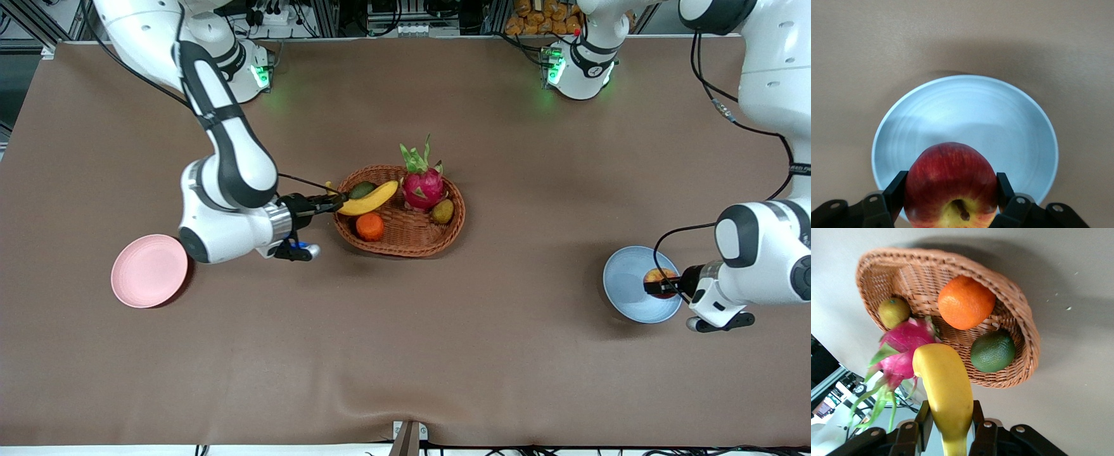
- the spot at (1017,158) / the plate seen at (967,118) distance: 7.9 cm
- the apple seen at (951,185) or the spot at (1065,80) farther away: the spot at (1065,80)
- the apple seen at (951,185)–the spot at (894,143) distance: 10.7 cm
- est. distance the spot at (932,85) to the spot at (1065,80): 14.5 cm
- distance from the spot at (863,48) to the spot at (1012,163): 20.8 cm
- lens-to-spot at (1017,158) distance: 22.0 cm
